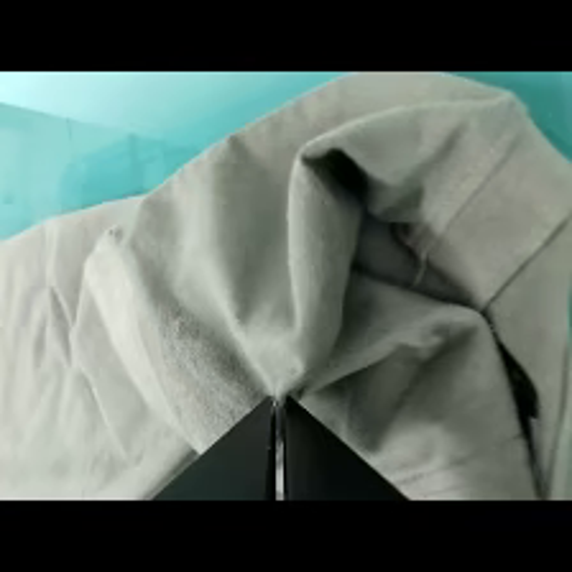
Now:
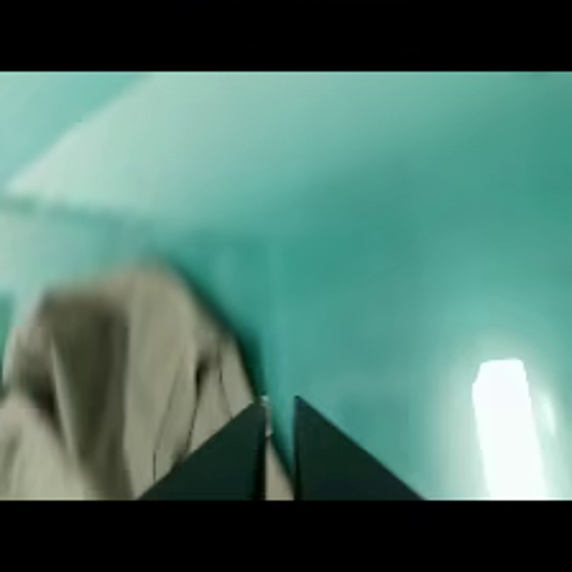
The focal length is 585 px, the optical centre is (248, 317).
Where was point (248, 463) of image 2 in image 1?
on the gripper
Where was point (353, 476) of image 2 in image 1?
on the gripper
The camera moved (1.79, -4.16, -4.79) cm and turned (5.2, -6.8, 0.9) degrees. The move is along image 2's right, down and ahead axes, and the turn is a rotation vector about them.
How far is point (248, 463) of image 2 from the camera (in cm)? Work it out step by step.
Match in image 1: it moves with the camera, so can't triangulate
Depth by eye ≈ 12.1 cm
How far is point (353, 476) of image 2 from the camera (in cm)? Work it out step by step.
Match in image 1: it moves with the camera, so can't triangulate
Depth by eye ≈ 11.3 cm
